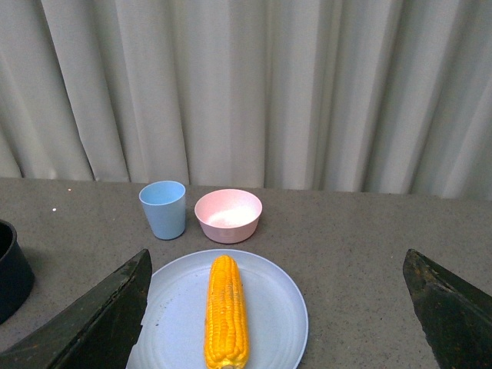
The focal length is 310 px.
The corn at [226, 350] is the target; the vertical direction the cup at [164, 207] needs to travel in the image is down.
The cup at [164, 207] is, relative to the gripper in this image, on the left.
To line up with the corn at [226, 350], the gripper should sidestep left.
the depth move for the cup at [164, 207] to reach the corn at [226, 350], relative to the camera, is closer
